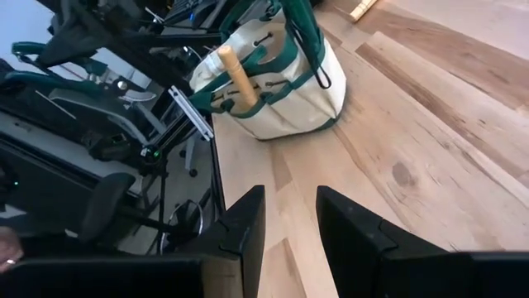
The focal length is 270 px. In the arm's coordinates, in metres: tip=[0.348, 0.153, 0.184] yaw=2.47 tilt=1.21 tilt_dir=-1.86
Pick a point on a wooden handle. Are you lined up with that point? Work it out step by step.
Wooden handle: pixel (237, 76)
Where the gripper would land if lowered straight down: (448, 281)
Offset right in the image ≈ -0.096 m
Offset up in the image ≈ 0.205 m
Image right, in the arm's axes = (cos(yaw), sin(yaw)) = (cos(2.47), sin(2.47)) = (-0.783, 0.622)
Image up, in the arm's axes = (-sin(yaw), cos(yaw)) = (-0.622, -0.783)
Move = offset right × image right + offset up × image up = -0.096 × (-0.783, 0.622) + 0.205 × (-0.622, -0.783) = (-0.052, -0.220) m
New position = tip + move = (0.348, 0.153) + (-0.052, -0.220) = (0.296, -0.067) m
Distance to move = √((-0.052)² + (-0.220)²) = 0.226 m
Lined up (within 0.02 m)? 0.226 ≥ 0.02, so no
